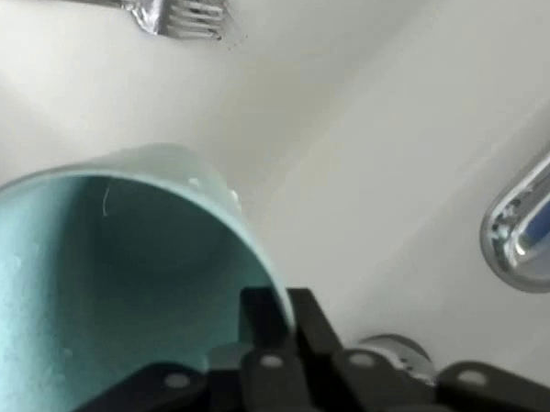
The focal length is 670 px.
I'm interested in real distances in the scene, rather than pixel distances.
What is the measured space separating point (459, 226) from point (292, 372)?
0.247 m

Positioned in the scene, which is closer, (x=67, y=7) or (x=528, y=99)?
(x=528, y=99)

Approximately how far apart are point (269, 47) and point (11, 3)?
0.192 m

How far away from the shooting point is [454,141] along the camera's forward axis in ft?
1.175

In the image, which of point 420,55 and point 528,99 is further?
point 420,55

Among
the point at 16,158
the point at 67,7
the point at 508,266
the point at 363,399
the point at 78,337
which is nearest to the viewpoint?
the point at 363,399

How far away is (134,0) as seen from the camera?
0.496 metres

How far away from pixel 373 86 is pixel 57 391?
0.401 metres

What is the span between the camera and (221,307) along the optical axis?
22.8cm

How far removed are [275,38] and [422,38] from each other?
108mm

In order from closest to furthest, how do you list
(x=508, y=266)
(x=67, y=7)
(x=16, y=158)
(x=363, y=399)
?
(x=363, y=399)
(x=508, y=266)
(x=16, y=158)
(x=67, y=7)

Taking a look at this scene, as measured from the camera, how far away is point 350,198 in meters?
0.353

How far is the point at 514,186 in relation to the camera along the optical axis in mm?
352

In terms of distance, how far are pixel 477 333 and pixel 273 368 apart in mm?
258

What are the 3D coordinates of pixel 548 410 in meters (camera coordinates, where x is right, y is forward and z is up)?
(0.044, 0.117, -0.034)

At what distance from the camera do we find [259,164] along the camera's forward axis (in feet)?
1.706

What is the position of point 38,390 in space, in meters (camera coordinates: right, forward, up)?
(-0.063, 0.171, -0.050)

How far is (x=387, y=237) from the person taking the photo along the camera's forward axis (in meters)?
0.355

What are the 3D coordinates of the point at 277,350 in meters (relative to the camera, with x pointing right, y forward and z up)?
(0.000, 0.133, -0.029)

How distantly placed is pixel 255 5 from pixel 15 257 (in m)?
0.378

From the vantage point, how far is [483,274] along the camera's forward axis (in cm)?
35.7

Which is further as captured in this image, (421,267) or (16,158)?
(16,158)

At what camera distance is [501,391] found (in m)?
0.123
